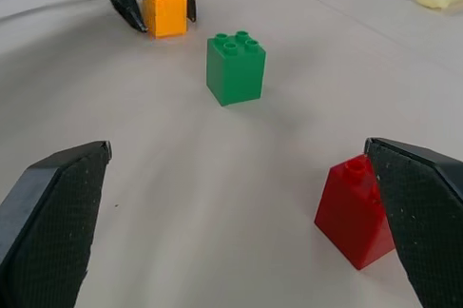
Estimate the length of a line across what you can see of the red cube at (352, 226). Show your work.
Real span: about 4.5 cm
Opposite edges: (335, 165), (364, 267)
Span in pixels = sqrt((364 - 335)^2 + (267 - 165)^2) = 106 px
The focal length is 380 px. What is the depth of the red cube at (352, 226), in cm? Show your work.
Distance = focal length * real span / span in pixels = 380 * 4.5 / 106 = 16.1 cm
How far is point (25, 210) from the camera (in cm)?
6.4
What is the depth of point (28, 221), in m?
0.062
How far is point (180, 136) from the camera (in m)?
0.236
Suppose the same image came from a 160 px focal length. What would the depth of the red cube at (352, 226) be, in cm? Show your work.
Distance = focal length * real span / span in pixels = 160 * 4.5 / 106 = 6.8 cm
